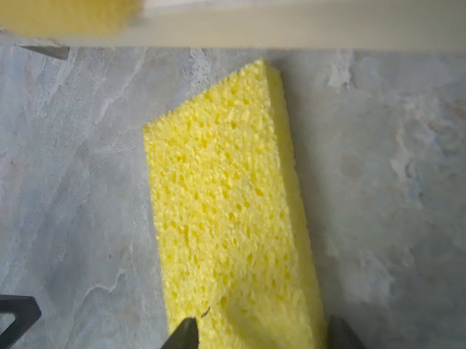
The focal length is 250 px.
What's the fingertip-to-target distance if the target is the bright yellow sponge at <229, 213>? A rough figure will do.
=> Approximately 4 centimetres.
